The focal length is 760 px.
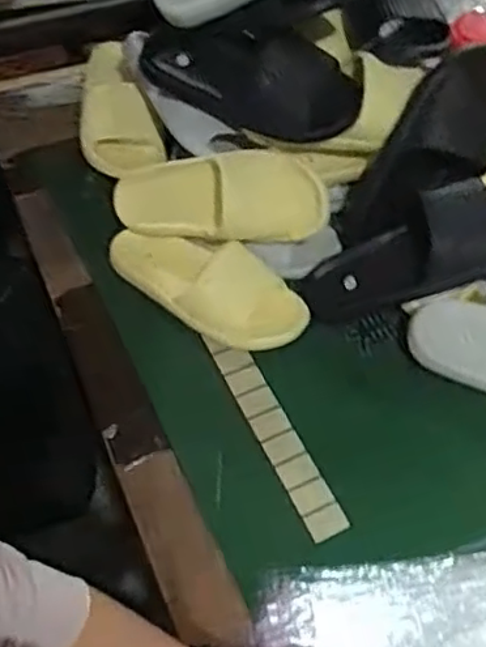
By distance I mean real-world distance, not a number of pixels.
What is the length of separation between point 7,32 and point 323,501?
0.715 m

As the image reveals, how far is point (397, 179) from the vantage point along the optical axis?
2.978 feet

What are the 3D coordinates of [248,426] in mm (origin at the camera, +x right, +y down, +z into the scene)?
(7, 108, 801)

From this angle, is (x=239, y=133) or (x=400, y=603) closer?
(x=400, y=603)

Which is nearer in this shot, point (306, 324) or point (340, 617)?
point (340, 617)

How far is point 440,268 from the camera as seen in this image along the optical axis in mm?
827

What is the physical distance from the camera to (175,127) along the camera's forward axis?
0.932 meters

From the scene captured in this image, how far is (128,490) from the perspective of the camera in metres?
0.753

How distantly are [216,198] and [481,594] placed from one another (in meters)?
0.496

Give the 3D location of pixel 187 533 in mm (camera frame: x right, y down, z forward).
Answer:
(-51, 197, 719)

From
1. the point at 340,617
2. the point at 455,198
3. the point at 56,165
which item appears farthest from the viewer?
the point at 56,165

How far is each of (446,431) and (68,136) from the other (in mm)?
617

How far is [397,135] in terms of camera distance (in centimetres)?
87.0

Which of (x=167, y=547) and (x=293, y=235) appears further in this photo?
(x=293, y=235)

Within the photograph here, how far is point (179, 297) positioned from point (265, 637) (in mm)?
363

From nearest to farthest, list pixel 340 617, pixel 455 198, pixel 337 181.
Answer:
pixel 340 617, pixel 455 198, pixel 337 181

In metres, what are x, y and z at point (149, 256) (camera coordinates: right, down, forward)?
(-0.107, -0.077, 0.899)

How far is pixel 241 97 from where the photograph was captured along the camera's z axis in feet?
2.897

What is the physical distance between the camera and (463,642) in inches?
25.37

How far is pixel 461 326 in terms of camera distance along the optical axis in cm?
81.9

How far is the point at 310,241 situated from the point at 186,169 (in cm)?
16.2

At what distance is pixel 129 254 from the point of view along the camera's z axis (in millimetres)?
896

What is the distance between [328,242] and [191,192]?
16.6 cm
